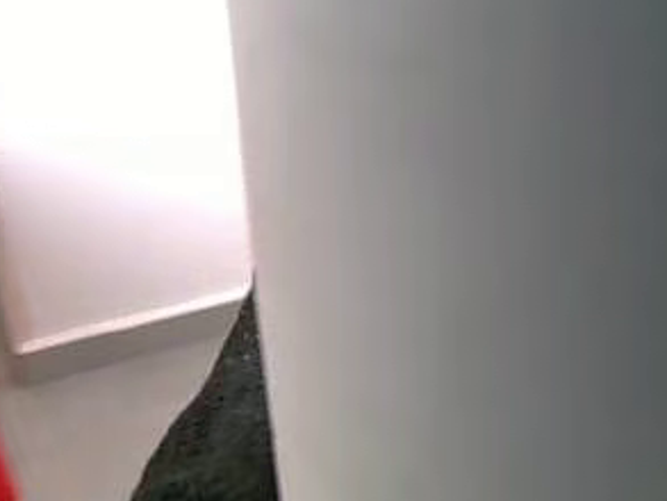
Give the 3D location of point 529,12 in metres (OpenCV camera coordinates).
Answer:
(0.011, -0.013, 0.049)

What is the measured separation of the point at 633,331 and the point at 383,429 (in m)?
0.018

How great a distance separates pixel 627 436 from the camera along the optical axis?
0.054 m

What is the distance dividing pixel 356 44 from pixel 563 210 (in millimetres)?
16

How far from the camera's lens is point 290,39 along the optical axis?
0.185ft

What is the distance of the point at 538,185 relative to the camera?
51mm

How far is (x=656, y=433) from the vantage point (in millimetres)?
54

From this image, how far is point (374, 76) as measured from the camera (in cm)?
5.3

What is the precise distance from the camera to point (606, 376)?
0.053 m

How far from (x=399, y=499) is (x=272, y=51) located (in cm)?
3.1

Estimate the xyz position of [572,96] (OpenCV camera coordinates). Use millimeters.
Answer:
(14, -9, 50)

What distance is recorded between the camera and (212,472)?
0.074 meters

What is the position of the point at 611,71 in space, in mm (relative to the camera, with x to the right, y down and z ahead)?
(16, -10, 49)

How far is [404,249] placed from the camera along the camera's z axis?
5.5 cm

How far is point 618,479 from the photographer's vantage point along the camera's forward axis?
5.5 cm
